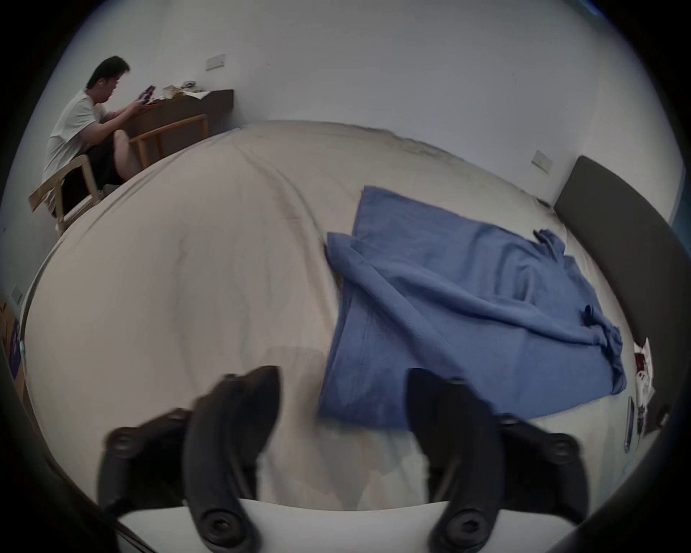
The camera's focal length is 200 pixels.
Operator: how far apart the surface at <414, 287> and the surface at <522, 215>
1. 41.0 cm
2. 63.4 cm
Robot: 2.
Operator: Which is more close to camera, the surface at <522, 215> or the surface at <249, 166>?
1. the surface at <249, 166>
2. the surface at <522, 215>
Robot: 1.
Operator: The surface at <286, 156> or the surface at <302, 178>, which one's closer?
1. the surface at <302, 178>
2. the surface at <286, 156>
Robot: 1.
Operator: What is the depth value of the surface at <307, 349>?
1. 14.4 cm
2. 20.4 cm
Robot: 1.
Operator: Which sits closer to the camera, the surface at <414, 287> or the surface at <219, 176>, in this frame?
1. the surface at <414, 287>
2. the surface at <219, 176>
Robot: 1.
